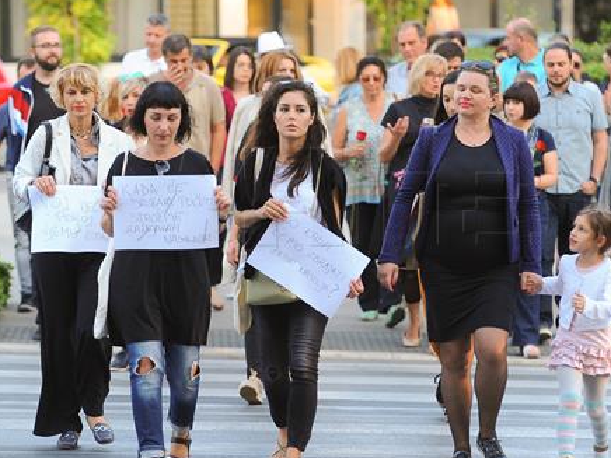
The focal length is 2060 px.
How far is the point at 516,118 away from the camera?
12.5m

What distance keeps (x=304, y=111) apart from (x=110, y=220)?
101 cm

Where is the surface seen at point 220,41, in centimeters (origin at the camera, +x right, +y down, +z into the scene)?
(-136, -301, 3311)

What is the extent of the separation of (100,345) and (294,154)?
149 cm

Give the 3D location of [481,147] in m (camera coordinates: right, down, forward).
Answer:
(0.81, -0.38, 9.55)

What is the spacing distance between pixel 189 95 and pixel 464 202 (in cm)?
518

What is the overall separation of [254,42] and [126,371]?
20.2 meters

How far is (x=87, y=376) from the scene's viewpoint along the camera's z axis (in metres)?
10.1

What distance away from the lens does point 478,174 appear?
31.1ft

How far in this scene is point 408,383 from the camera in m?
13.0

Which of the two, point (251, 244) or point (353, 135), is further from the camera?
point (353, 135)

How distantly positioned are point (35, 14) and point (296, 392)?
27.6 m

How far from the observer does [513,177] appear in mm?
9552

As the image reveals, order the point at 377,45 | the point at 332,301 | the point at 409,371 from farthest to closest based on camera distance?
the point at 377,45, the point at 409,371, the point at 332,301

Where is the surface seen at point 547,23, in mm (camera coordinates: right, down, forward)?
(5286, -4504, 45090)

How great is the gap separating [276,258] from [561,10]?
36.7m

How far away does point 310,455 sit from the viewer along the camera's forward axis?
10.1 metres

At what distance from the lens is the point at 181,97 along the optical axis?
916cm

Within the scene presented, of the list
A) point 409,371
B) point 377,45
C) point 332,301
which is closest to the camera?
point 332,301

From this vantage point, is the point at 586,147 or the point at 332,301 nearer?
the point at 332,301

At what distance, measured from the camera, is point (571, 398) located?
9529 millimetres

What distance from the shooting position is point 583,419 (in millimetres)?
11651

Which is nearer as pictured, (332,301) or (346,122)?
(332,301)
